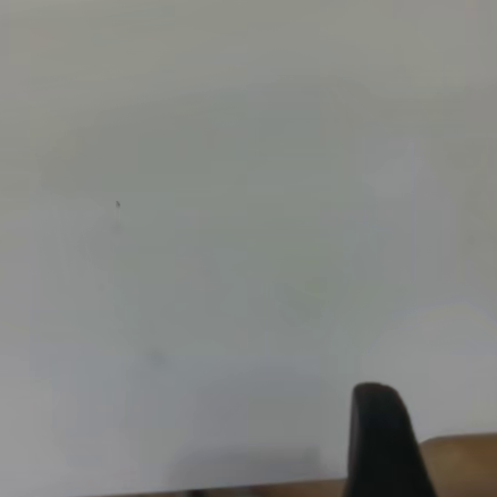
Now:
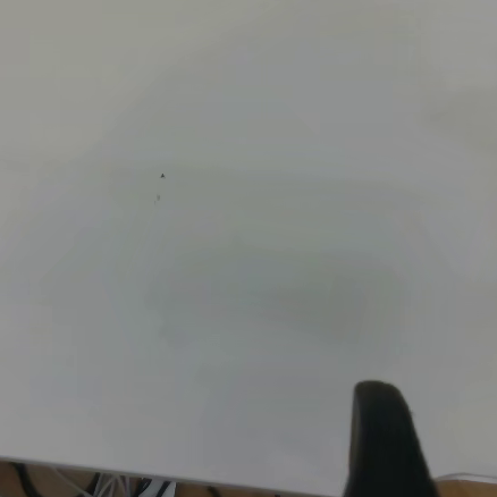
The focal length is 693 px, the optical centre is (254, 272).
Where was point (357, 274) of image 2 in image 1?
[322, 266]
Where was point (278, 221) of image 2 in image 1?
[239, 229]
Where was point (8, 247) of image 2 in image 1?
out of view
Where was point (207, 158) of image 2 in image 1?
[157, 176]
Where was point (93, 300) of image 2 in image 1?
[87, 343]
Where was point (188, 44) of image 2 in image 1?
[110, 53]
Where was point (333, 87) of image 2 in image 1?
[263, 72]
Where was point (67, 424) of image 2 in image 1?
[95, 463]
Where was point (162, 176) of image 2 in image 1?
[120, 204]
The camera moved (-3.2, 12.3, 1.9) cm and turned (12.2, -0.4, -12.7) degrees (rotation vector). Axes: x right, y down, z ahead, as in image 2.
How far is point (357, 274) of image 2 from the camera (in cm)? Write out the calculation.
Same point in image 1: (322, 266)
Lens distortion: small
With the camera's turn undone = (322, 266) rotated by (-12.2, 0.4, 12.7) degrees = (312, 431)
Parallax in y = 431 - 274 = 157 px
Pixels from centre = 431 - 272 = 159 px
Depth = (focal length · move down - pixels from centre · move ahead) / parallax = (693 · 12.3 - 159 · 1.9) / 157 = (8523.9 - 302.1) / 157 = 8221.8 / 157 = 52.4 cm
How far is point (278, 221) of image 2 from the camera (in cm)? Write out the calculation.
Same point in image 1: (239, 229)
Lens distortion: small
With the camera's turn undone = (239, 229) rotated by (-12.2, 0.4, 12.7) degrees = (237, 374)
Parallax in y = 374 - 221 = 153 px
Pixels from centre = 374 - 272 = 102 px
Depth = (focal length · move down - pixels from centre · move ahead) / parallax = (693 · 12.3 - 102 · 1.9) / 153 = (8523.9 - 193.8) / 153 = 8330.1 / 153 = 54.4 cm
